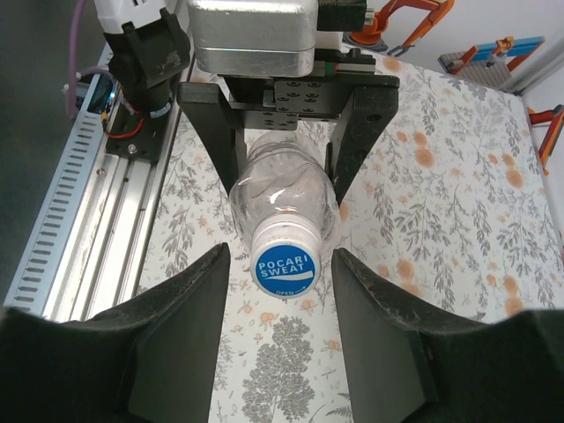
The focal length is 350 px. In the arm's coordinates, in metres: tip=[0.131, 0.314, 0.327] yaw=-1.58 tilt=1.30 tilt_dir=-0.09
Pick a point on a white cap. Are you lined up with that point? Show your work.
White cap: pixel (286, 240)
Spot straight below the gripper: (279, 254)
Gap right in the image ~ -0.001 m
Gap up in the image ~ 0.001 m
Image right, in the arm's axes = (cos(yaw), sin(yaw)) = (cos(-1.58), sin(-1.58)) = (-0.009, -1.000)
Image up, in the arm's axes = (-sin(yaw), cos(yaw)) = (1.000, -0.009)
Move = gap right * image right + gap up * image up = -0.001 * (-0.009, -1.000) + 0.001 * (1.000, -0.009) = (0.001, 0.001) m
Goal = tip + move = (0.131, 0.314) + (0.001, 0.001) = (0.132, 0.315) m
Distance to move = sqrt(0.001**2 + 0.001**2) = 0.001 m
Lined up (within 0.02 m)? 0.001 < 0.02, so yes
